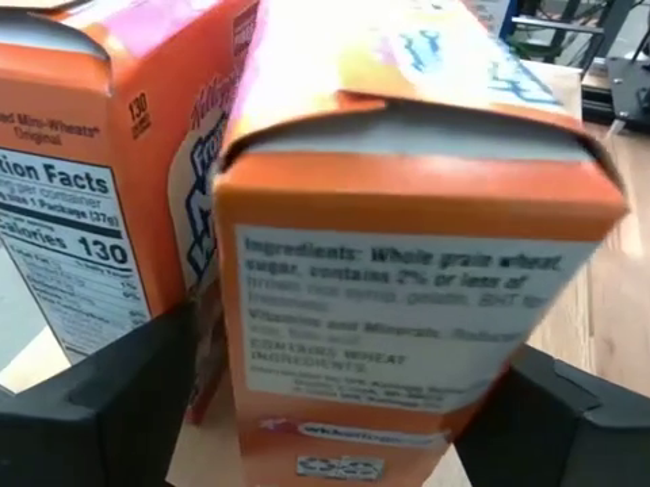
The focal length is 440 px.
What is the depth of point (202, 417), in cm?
14.1
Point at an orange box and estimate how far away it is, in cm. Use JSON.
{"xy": [420, 203], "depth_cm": 4.2}
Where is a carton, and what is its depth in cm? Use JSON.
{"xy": [76, 89], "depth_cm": 6.2}
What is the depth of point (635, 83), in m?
0.60
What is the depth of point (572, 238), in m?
0.04
